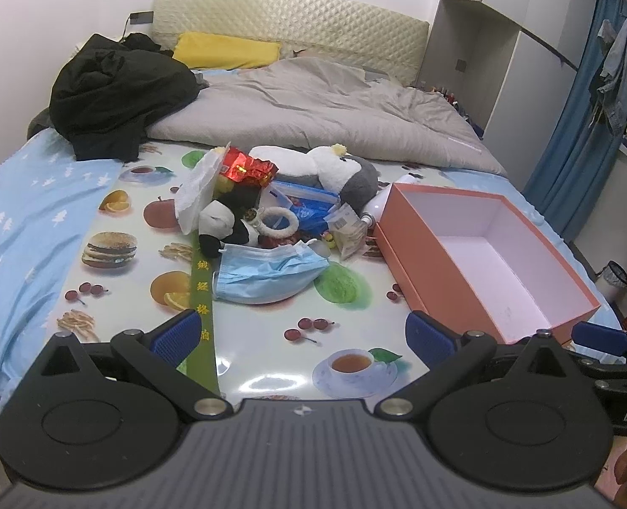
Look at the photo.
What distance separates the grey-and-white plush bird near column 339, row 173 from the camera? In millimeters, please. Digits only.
566
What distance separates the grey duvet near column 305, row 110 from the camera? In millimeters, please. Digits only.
883
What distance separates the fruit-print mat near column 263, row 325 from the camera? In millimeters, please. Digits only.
410
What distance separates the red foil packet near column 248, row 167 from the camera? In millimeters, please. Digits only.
502
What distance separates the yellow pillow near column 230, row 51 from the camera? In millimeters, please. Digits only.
1508
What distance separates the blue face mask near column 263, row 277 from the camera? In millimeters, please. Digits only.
426
